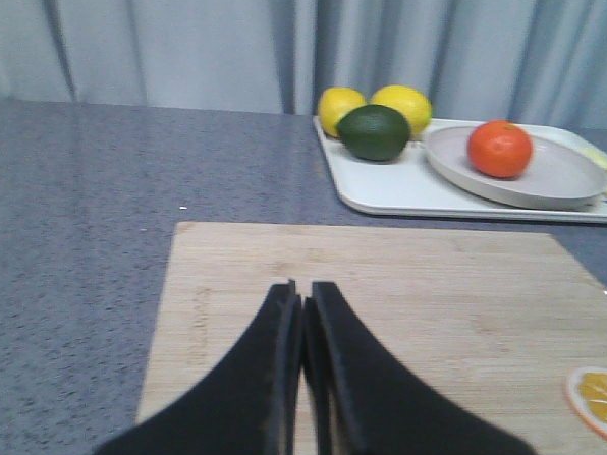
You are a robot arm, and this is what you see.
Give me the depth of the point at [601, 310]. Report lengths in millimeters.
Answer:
365 millimeters
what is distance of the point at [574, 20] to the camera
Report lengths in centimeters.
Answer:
70.5 centimeters
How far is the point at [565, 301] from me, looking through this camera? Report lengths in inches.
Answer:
14.5 inches
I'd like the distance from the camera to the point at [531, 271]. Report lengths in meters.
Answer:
0.401 meters
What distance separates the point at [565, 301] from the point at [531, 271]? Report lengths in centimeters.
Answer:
3.8 centimeters
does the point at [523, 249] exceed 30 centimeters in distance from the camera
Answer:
Yes
